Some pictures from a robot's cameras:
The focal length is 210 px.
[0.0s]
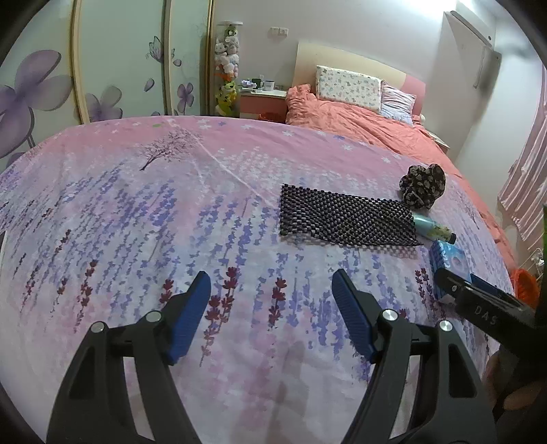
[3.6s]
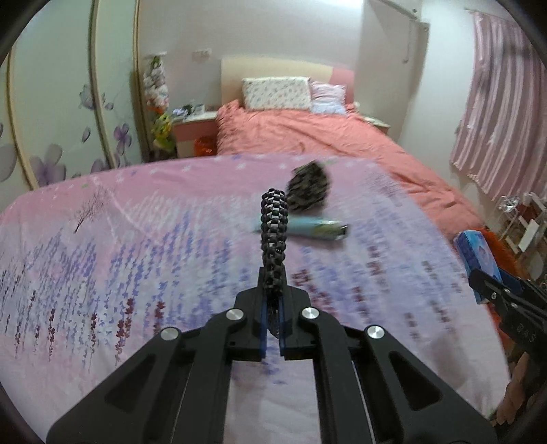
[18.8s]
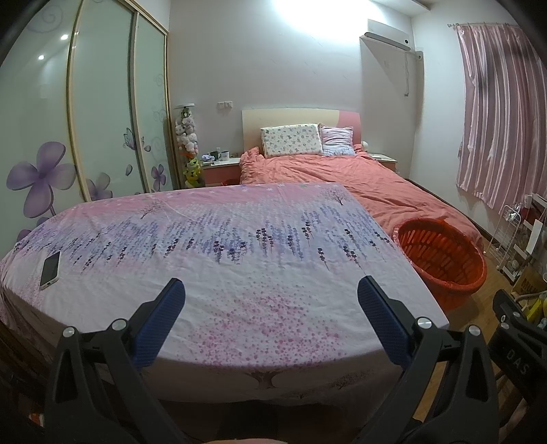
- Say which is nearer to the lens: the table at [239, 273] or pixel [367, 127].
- The table at [239, 273], I think.
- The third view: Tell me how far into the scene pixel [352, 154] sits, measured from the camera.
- Estimated at 2221 mm.
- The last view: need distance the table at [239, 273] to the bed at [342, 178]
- It's about 1486 mm.
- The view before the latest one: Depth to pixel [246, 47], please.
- Maybe 1538 mm.
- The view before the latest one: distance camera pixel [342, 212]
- Pixel [342, 212] sits about 303 mm away.
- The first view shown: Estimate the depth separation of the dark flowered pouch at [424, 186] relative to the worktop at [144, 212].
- I'd say 30 mm.
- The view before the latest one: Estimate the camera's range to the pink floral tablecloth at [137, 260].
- Approximately 211 mm.
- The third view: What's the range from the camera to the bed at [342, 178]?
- About 1607 mm.
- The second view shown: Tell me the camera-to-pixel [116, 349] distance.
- It's roughly 129 mm from the lens.
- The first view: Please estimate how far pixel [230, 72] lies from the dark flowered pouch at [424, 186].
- Straight line: 2021 mm.
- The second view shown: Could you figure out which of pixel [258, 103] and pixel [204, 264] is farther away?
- That's pixel [258, 103].
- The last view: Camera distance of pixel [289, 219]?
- Roughly 480 mm.
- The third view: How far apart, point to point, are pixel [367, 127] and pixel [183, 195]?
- Approximately 2675 mm.
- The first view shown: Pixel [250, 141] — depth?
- Maybe 308 mm.
